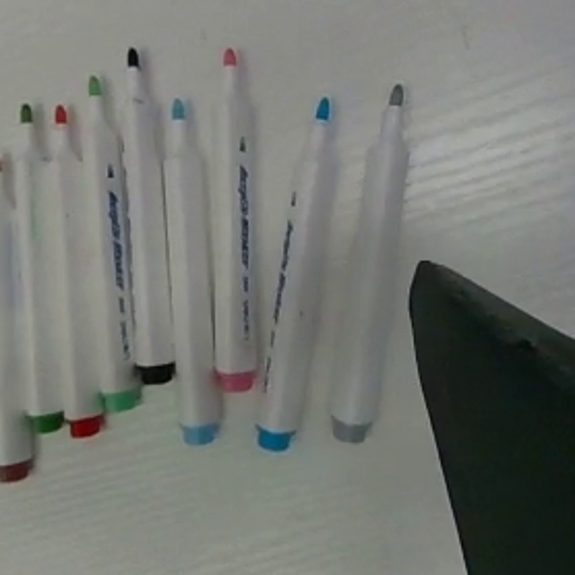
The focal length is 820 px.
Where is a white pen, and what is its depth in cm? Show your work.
Location: (375, 249)
Edges: (348, 442), (403, 99)
Size in the image = sqrt((403 - 348)^2 + (442 - 99)^2) = 347 px
Real size: about 11.0 cm
Distance from the camera = focal length * real size / size in the image = 820 * 11.0 / 347 = 26.0 cm
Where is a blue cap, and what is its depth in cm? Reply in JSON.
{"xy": [274, 441], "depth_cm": 25.9}
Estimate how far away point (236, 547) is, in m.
0.26
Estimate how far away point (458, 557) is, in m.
0.25
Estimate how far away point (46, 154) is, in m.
0.29
